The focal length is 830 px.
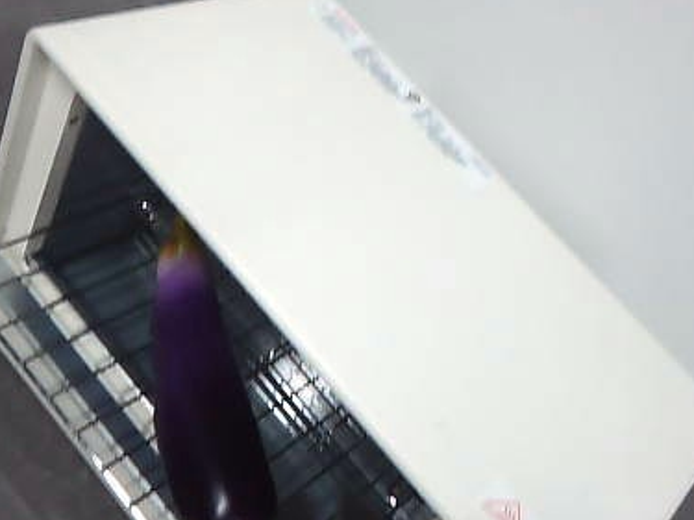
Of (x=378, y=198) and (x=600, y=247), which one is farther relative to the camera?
(x=600, y=247)

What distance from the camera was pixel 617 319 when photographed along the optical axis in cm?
46.4

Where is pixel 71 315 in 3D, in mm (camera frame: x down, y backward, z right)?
(32, -481, -161)

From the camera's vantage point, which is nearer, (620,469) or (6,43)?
(620,469)

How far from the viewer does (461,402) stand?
36.7 centimetres

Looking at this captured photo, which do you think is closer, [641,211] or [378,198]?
[378,198]

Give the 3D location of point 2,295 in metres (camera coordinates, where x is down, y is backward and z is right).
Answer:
(0.021, -0.501, -0.209)

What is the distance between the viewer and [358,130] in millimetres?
458

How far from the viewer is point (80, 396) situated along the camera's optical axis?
0.484m

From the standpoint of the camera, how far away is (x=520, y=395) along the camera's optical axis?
390mm

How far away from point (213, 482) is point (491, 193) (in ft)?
0.734

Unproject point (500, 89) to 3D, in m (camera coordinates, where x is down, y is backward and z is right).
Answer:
(-0.153, -0.773, 0.139)

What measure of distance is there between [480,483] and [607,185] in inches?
18.09

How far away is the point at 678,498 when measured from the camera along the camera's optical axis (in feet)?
1.316

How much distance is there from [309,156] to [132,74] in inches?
3.69

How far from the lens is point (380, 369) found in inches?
14.07

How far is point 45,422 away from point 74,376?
0.035m

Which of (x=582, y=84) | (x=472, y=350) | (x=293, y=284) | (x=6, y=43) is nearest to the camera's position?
(x=293, y=284)

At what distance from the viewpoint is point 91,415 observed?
0.485 metres

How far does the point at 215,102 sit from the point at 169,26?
0.175 feet

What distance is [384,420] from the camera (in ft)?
1.115

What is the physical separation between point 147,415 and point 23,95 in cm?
18.4

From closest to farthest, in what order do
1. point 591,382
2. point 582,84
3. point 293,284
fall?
point 293,284, point 591,382, point 582,84
